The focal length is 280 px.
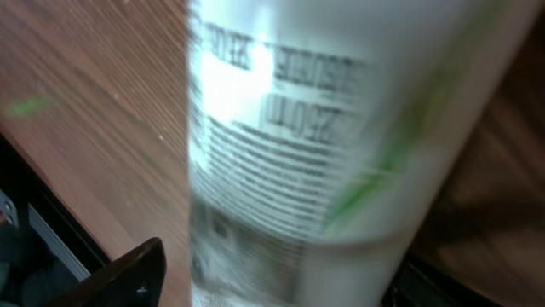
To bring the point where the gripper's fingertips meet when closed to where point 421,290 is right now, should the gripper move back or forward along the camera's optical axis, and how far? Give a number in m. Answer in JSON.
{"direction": "back", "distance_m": 0.027}

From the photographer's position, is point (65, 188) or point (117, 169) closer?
point (117, 169)

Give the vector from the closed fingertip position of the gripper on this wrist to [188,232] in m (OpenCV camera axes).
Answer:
(-0.047, 0.011, 0.065)

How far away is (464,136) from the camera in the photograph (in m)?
0.068

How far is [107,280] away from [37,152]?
0.241m

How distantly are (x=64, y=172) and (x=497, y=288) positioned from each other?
11.03 inches

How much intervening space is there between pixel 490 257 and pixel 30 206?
0.359 m

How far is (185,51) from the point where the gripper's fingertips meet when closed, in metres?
0.079

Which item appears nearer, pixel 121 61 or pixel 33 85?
pixel 121 61

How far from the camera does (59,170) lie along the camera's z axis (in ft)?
0.759

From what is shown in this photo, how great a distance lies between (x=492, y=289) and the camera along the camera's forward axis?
3.17 inches

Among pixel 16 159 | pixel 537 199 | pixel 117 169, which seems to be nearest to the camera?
pixel 537 199

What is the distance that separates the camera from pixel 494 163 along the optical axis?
6.7cm

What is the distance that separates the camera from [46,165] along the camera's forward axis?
242 mm

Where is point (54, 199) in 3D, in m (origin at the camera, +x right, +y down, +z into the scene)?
(-0.213, 0.046, 0.271)

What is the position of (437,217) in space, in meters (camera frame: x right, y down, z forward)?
(0.049, 0.019, 0.080)

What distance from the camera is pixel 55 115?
0.611 feet

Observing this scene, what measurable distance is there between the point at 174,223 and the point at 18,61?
150mm

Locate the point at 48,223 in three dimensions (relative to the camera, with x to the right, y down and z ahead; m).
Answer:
(-0.220, 0.070, 0.271)

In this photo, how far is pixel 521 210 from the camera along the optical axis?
6.8cm

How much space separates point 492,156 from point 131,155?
159 millimetres

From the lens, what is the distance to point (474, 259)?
0.080m

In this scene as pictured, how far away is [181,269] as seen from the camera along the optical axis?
18.7 cm

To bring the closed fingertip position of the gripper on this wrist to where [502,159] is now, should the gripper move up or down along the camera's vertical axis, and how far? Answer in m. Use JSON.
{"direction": "up", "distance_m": 0.033}

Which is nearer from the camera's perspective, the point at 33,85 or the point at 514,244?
the point at 514,244

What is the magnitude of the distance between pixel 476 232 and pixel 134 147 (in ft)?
0.500

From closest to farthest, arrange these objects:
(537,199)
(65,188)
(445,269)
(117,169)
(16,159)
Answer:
(537,199) → (445,269) → (117,169) → (65,188) → (16,159)
